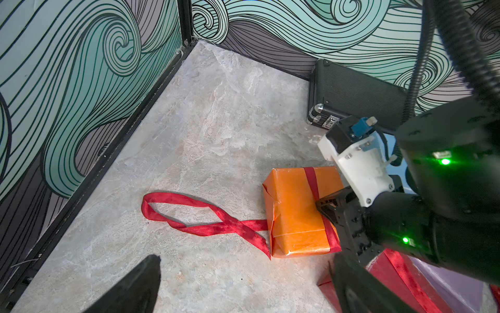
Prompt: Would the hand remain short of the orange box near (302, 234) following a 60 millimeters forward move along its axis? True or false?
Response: true

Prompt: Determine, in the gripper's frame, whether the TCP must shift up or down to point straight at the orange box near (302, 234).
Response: For pointing at the orange box near (302, 234), the required vertical shift in gripper coordinates is down.

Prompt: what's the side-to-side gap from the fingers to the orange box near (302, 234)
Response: The side offset from the fingertips to the orange box near (302, 234) works out to 87 millimeters right.

